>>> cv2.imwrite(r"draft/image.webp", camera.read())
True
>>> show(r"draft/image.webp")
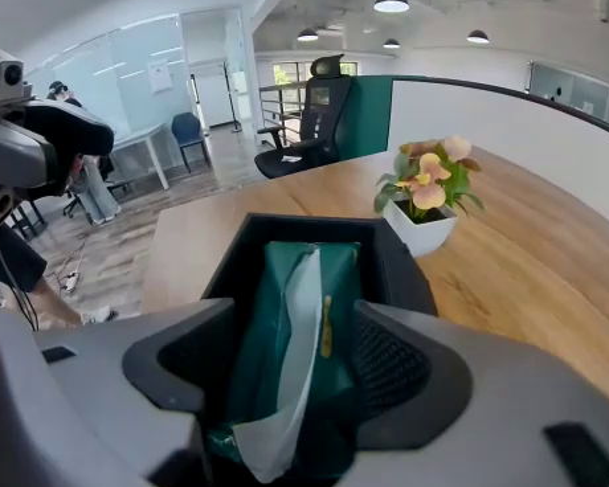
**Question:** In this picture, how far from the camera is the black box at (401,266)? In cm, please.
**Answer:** 14.2 centimeters

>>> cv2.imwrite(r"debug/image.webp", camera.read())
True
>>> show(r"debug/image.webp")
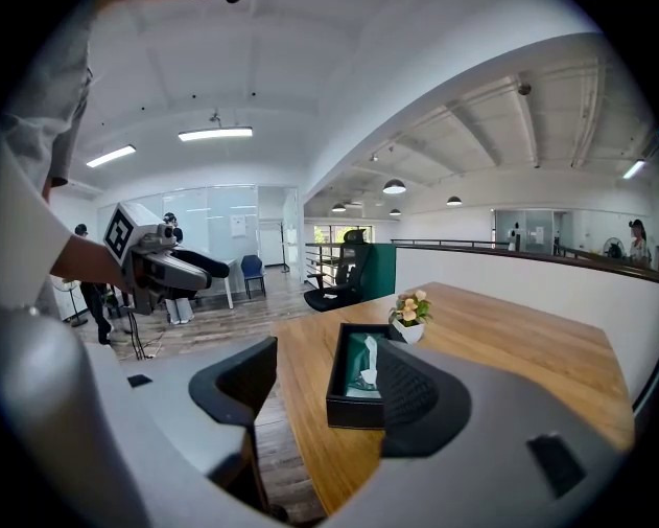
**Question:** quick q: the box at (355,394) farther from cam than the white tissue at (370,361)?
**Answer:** No

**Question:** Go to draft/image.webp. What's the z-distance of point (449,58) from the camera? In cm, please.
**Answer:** 309.7 centimeters

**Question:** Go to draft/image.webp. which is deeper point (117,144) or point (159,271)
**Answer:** Point (117,144)

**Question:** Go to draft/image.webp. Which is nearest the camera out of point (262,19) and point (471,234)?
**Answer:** Point (471,234)

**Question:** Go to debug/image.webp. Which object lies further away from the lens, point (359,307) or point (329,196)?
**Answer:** Point (329,196)

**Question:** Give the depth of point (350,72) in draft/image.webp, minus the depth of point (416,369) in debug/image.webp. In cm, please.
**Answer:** 398.4 centimeters

